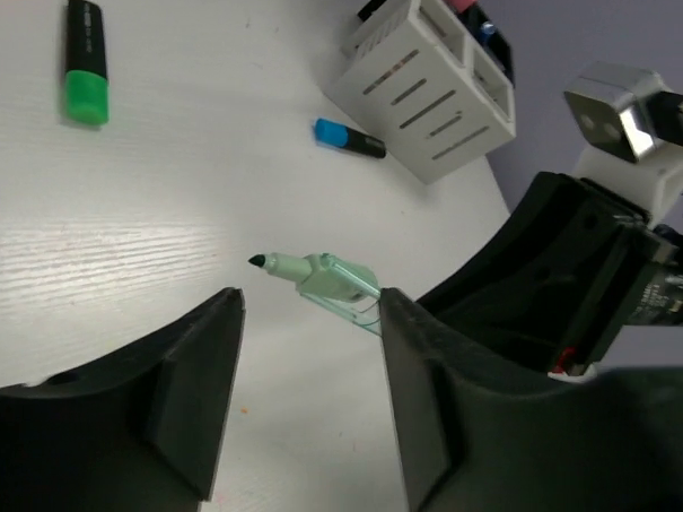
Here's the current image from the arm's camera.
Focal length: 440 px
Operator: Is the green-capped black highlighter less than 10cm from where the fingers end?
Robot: nope
